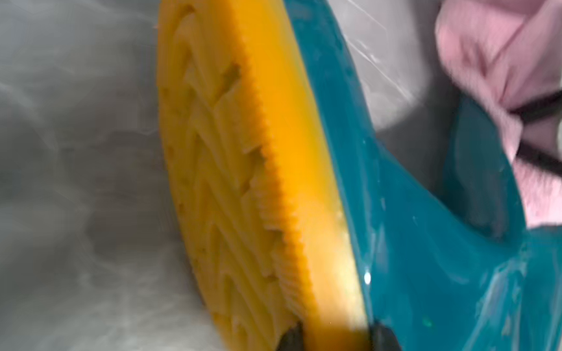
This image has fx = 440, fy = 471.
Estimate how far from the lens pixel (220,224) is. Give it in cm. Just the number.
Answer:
12
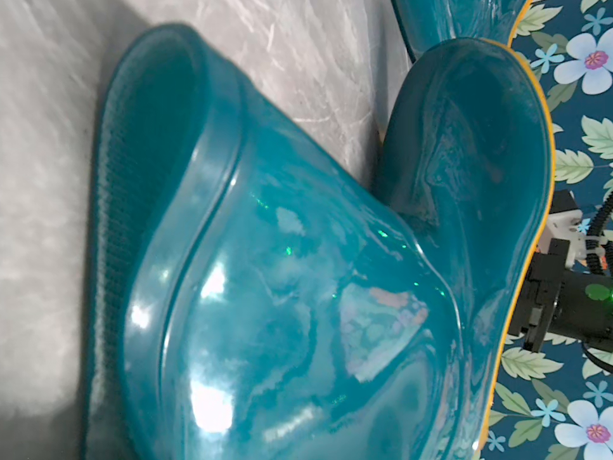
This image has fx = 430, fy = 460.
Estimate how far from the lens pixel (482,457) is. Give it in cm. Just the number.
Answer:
75
